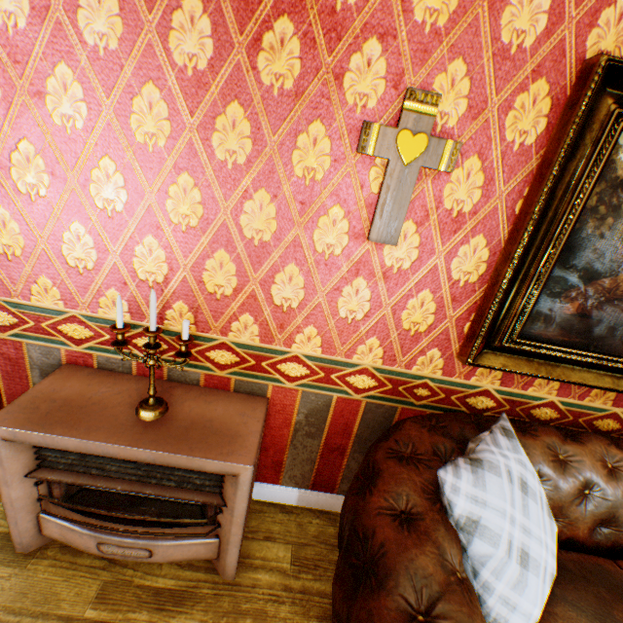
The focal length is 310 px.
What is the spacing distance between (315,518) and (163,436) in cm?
133

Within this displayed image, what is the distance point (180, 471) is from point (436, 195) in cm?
184

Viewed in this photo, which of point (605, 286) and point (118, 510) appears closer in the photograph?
point (605, 286)

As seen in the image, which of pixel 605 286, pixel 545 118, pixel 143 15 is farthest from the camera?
pixel 605 286

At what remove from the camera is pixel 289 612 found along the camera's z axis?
1.69m

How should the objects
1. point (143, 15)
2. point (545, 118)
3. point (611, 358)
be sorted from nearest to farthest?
point (143, 15)
point (545, 118)
point (611, 358)

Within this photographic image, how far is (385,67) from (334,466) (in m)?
2.22

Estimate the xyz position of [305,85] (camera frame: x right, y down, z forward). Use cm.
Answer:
(-3, -94, 130)

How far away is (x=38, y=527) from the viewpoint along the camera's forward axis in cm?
169

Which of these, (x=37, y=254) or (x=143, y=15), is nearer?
(x=143, y=15)

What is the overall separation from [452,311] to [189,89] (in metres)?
1.62

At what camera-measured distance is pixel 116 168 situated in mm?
1433

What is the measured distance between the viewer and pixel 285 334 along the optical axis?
1741 millimetres

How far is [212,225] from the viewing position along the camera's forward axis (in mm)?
1521

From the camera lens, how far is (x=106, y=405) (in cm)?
159

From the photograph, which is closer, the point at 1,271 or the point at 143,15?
the point at 143,15

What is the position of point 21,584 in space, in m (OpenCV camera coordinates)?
(-1.47, 1.39, 1.58)

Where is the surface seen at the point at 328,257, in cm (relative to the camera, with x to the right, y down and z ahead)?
(9, -27, 157)

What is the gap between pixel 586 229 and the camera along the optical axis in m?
1.48

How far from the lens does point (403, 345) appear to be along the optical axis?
1.75 metres

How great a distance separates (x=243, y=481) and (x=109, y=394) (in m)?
0.86

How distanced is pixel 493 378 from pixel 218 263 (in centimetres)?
168

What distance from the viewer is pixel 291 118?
1346 mm
